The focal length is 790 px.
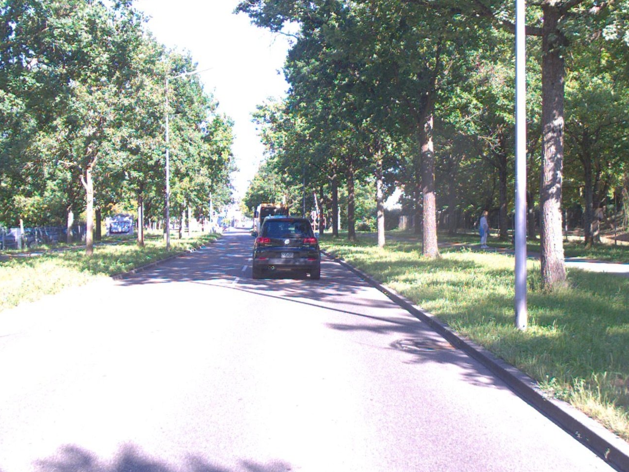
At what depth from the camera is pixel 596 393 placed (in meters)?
6.41

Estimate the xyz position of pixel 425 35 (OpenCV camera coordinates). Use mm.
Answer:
(2120, -3661, 15014)

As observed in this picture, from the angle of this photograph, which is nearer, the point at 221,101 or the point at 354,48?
the point at 354,48

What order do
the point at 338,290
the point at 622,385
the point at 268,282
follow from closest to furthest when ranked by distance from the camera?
the point at 622,385, the point at 338,290, the point at 268,282

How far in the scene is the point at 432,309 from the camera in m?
13.0

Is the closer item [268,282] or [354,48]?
[354,48]

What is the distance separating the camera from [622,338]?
29.3 feet

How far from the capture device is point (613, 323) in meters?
10.1

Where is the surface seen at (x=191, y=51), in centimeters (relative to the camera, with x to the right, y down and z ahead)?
(-678, -971, 4345)

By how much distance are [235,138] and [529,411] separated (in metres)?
49.5

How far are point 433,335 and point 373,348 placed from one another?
1.58 m

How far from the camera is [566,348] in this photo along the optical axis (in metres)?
8.62

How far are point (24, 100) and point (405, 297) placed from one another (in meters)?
11.7

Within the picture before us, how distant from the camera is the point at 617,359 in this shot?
7.90 metres

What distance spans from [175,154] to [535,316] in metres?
31.9

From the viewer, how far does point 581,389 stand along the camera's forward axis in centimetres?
656

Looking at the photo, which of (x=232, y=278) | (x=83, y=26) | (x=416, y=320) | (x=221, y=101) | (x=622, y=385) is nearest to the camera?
(x=622, y=385)

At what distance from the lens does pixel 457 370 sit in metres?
8.37

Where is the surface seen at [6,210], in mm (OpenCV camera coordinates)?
(-19156, -1495, 49198)

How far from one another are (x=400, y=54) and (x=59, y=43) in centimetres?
850

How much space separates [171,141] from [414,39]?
26.1 m

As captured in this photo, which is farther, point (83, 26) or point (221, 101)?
point (221, 101)

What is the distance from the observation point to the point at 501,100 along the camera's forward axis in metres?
22.4
